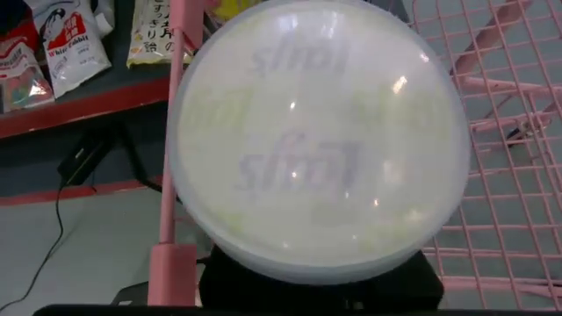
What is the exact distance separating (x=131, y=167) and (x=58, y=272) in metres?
0.547

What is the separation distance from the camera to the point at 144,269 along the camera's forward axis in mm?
1005

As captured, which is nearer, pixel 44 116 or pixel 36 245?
pixel 44 116

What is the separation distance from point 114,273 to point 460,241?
1.110 metres

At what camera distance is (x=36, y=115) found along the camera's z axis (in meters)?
0.591

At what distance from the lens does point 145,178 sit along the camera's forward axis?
954 millimetres

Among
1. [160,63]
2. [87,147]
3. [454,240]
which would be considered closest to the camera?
[160,63]

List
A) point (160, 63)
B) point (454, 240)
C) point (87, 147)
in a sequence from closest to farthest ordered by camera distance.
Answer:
point (160, 63) → point (454, 240) → point (87, 147)

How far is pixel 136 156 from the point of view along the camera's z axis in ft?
3.213

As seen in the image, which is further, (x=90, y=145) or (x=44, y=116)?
(x=90, y=145)

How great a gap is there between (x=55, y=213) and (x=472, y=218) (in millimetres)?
1478

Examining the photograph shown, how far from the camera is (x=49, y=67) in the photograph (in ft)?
1.807

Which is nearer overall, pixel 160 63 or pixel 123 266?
pixel 160 63

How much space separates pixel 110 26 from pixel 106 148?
60.8cm

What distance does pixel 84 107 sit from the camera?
564mm

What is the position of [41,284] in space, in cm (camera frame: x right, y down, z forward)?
(-91.4, 47.6, 113.1)

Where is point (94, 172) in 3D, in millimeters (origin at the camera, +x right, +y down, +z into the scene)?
(-659, 40, 1040)

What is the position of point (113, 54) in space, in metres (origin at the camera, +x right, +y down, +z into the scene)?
(-0.307, -0.199, 0.540)

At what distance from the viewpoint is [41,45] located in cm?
56.5

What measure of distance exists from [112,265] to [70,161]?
1.302 ft

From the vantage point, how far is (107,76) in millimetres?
534

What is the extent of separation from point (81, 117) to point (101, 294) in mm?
756

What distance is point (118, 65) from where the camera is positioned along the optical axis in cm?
53.1
